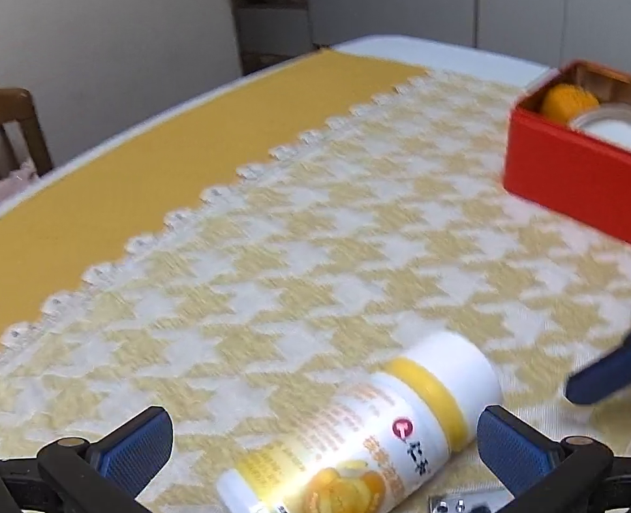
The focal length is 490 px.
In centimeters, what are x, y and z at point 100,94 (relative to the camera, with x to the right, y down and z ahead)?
(-52.7, -40.4, 107.7)

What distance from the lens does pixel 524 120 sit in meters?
0.293

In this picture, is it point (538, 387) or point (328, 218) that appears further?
point (328, 218)

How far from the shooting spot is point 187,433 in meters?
0.208

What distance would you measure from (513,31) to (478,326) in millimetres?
2095

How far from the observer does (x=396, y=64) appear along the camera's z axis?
0.564 m

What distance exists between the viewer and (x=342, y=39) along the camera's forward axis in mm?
2526

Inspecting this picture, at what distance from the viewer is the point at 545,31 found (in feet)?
5.837

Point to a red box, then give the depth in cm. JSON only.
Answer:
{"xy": [618, 186], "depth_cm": 26.4}

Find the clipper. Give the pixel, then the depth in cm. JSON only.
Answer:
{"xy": [464, 511], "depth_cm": 16.4}

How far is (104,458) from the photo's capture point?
0.099 m

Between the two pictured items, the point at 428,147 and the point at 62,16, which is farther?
the point at 62,16

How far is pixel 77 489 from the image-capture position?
7.3cm

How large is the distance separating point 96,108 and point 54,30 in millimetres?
235

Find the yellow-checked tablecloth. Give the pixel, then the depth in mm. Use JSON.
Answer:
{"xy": [305, 265], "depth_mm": 290}

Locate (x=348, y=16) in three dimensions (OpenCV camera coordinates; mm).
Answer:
(171, -1293, 2410)

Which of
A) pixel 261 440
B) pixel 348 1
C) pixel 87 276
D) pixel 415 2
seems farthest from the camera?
pixel 348 1

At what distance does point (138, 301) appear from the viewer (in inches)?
10.98

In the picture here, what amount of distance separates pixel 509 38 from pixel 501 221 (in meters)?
2.012

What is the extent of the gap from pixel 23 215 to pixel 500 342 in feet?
1.280
